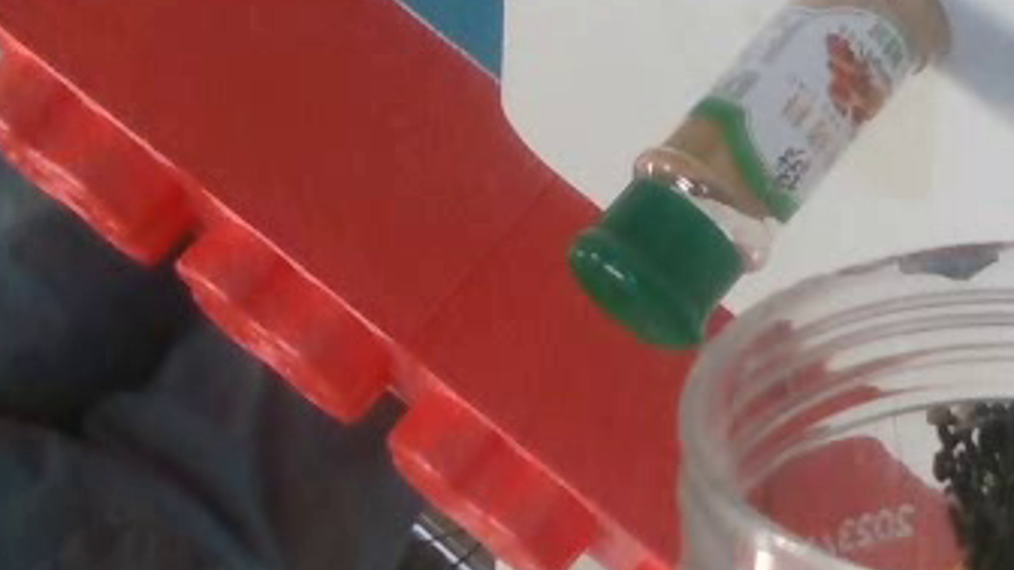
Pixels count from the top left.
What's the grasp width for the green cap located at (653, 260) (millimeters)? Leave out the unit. 32
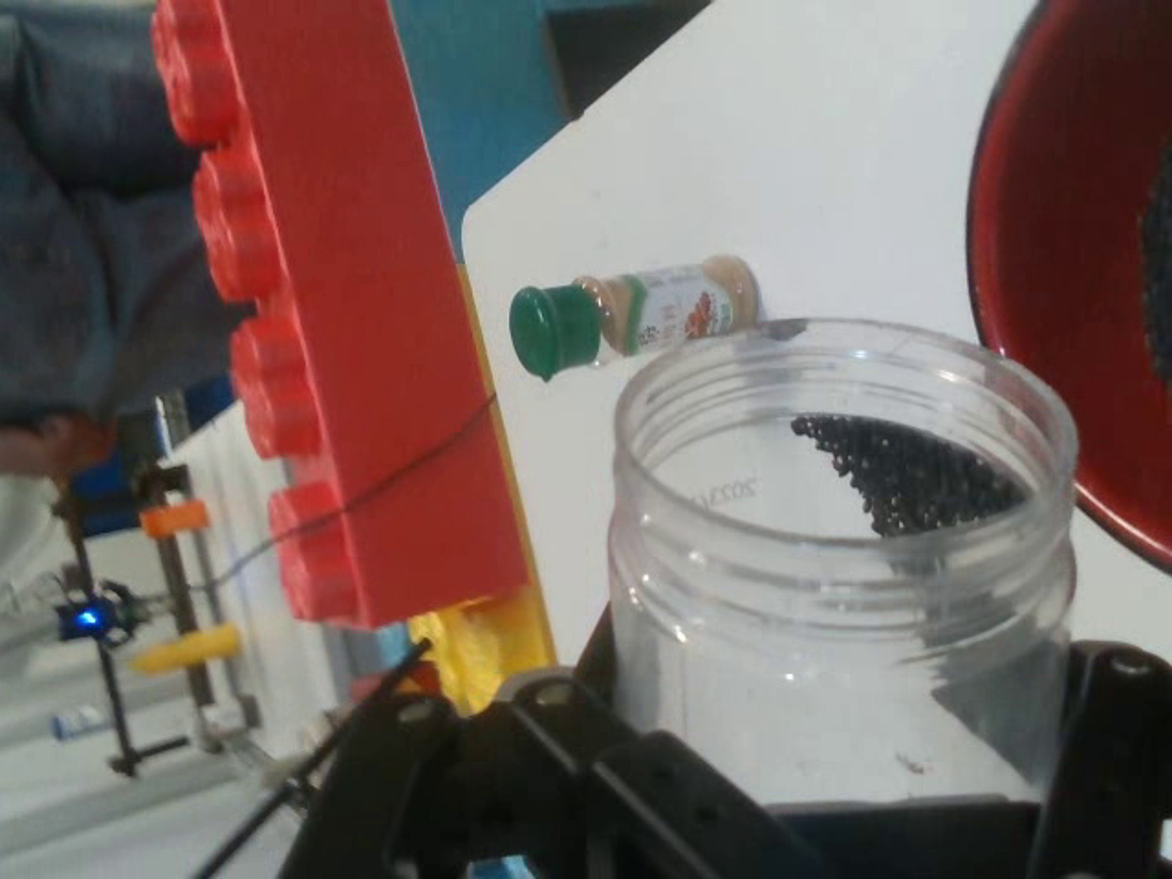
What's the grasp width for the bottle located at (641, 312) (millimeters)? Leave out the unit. 31
